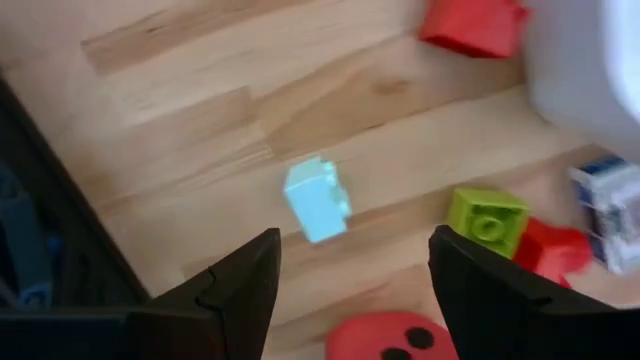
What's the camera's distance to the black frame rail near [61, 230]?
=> ~0.171m
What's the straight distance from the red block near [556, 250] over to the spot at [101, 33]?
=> ~0.252m
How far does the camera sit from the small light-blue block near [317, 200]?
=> ~0.156m
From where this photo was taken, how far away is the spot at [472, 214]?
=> ~0.171m
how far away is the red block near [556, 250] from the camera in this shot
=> ~0.166m
